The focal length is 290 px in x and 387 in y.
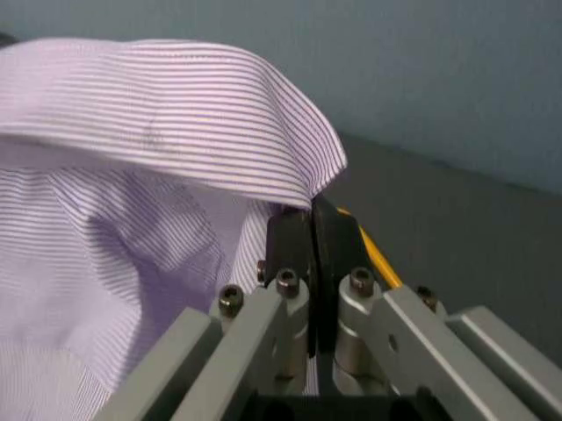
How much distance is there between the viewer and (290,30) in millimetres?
375

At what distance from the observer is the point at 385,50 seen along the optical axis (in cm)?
35.0

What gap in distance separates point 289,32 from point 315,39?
0.04m

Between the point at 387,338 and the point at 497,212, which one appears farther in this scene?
the point at 497,212

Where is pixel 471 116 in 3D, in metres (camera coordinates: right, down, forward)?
(0.247, -0.092, 0.362)

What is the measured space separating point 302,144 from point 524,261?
0.34 meters

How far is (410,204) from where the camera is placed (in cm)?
36.4

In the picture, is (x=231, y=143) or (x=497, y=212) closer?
(x=231, y=143)

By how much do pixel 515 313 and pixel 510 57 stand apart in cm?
20.6

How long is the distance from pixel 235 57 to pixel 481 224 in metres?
0.35

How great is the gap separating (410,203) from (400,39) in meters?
0.15

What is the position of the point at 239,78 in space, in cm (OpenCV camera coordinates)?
(-1.6, -4.2, 11.9)

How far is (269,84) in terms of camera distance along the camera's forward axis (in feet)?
0.41

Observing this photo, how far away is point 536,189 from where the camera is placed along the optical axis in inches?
14.98

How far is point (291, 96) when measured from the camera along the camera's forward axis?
0.13m

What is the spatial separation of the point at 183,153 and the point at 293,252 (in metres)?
0.05

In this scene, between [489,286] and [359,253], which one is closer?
[359,253]

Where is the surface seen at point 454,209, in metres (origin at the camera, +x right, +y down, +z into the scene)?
(0.223, -0.003, 0.359)

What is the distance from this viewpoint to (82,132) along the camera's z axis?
121 mm

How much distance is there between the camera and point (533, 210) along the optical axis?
35.6cm

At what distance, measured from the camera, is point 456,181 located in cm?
38.2

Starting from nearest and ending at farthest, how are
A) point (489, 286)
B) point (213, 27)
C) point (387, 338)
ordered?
point (387, 338) → point (489, 286) → point (213, 27)

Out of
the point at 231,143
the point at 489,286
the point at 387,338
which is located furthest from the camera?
the point at 489,286
